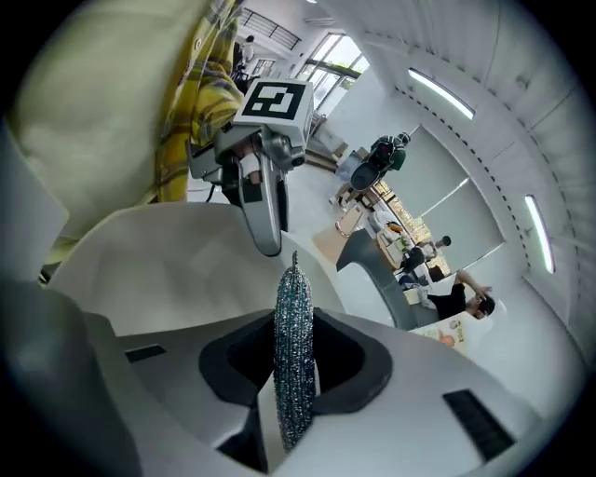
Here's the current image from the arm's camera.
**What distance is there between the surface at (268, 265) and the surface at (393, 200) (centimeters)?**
Looks like 373.6 cm.

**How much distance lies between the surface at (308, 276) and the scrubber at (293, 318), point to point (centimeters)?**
Around 9.6 cm, point to point.

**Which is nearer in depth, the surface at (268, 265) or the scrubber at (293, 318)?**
The closer one is the scrubber at (293, 318).

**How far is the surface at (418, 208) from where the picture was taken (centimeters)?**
That's 261.3 cm.

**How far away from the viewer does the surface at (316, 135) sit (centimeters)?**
It's about 364.5 cm away.

